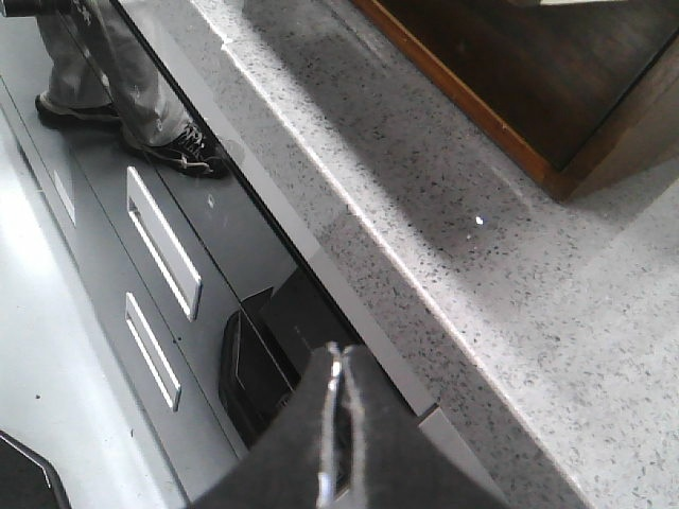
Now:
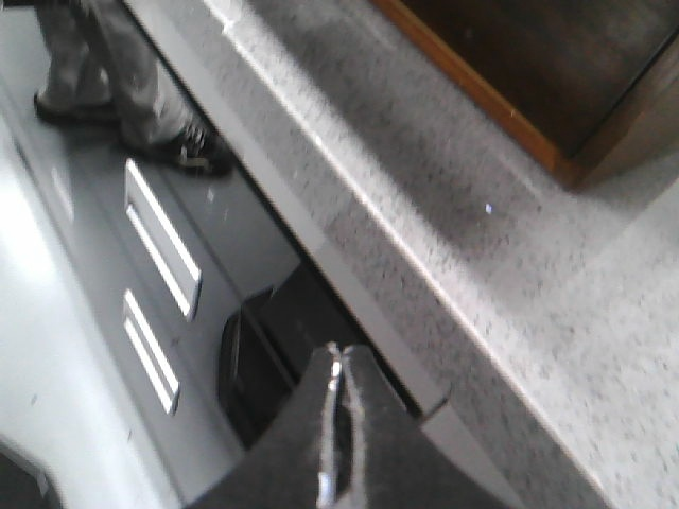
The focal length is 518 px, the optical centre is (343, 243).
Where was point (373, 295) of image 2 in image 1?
[368, 304]
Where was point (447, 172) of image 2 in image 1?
[439, 185]
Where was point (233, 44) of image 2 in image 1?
[232, 59]
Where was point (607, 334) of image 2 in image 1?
[591, 343]
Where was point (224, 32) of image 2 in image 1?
[223, 48]
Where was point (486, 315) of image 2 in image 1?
[474, 324]
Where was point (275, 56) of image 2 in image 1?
[272, 72]
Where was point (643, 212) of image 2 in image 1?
[630, 222]
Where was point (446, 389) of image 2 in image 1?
[436, 395]
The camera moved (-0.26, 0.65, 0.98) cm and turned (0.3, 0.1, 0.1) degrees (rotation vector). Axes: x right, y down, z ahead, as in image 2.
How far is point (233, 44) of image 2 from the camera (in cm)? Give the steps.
Match in image 1: (232, 59)
Lens distortion: small
Corrected for the turn = (232, 59) rotated by (-0.3, -0.1, -0.1) degrees = (231, 62)
Disparity in y = 62 - 44 = 18 px
Pixels from centre = 62 - 243 = -181 px
Depth = (focal length * move down - pixels from centre * move ahead) / disparity = (518 * 0.65 - (-181) * 0.98) / 18 = (336.7 - (-177.38)) / 18 = 514.08 / 18 = 28.6 cm
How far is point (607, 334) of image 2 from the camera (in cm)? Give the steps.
Match in image 1: (591, 343)
Lens distortion: small
Corrected for the turn = (591, 343) rotated by (-0.3, -0.1, -0.1) degrees = (590, 345)
Disparity in x = 590 - 607 = -17 px
Pixels from centre = 590 - 343 = 247 px
Depth = (focal length * move right - pixels from centre * move ahead) / disparity = (518 * (-0.26) - 247 * 0.98) / (-17) = (-134.68 - 242.06) / (-17) = -376.74 / (-17) = 22.2 cm
